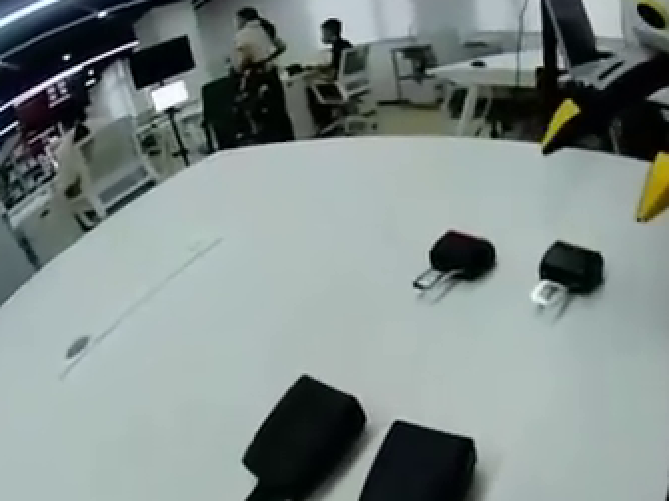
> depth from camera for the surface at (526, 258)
36.7 cm
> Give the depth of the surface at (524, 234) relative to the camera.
40.4 cm
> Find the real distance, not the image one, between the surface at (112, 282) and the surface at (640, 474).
66.3 cm
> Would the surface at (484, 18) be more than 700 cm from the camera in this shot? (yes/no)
no
